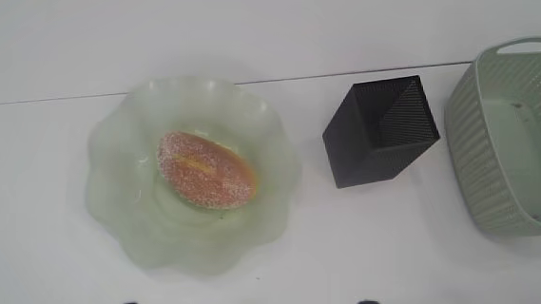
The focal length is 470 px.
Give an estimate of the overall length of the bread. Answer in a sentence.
At its longest, the bread measures roughly 110mm.
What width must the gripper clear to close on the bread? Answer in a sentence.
Measured across, the bread comes to 65mm.
